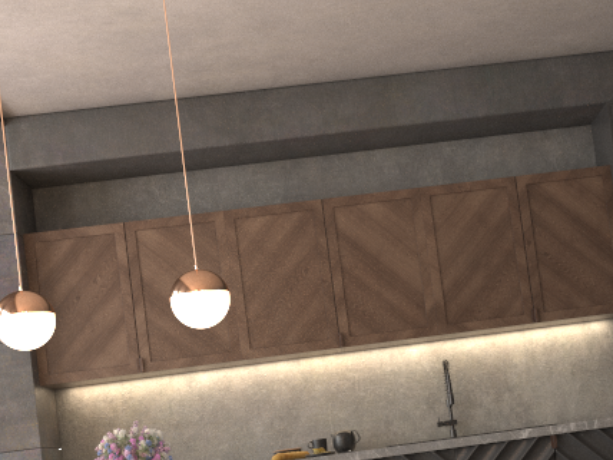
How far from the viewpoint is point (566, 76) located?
731cm

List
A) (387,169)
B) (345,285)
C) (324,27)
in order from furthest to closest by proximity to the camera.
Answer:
(387,169) → (345,285) → (324,27)

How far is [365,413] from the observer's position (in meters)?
7.48

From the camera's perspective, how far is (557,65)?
7321 mm

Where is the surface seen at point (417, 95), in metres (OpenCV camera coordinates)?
(0.64, -0.76, 7.32)

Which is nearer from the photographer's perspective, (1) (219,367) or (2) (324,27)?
(2) (324,27)

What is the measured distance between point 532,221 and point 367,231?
96cm

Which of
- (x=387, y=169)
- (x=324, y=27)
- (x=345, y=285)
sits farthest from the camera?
(x=387, y=169)

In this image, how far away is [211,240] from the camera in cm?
735

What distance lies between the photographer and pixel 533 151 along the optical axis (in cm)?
773

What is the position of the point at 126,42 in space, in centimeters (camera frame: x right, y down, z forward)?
(-86, -90, 638)

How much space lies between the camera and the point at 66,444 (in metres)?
7.50

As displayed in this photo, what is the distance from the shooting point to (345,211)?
7.35 meters

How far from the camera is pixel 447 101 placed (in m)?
7.31

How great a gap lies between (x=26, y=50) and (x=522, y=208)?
9.33 feet

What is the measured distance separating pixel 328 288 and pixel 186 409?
1132mm

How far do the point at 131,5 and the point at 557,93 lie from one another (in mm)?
2624

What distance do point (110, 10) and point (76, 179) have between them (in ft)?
6.30

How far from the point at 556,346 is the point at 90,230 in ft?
9.21

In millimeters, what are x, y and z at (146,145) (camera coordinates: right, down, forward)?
(-885, -463, 7311)

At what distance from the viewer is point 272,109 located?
733 centimetres

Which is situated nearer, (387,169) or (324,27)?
(324,27)

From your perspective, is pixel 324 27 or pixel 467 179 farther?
pixel 467 179
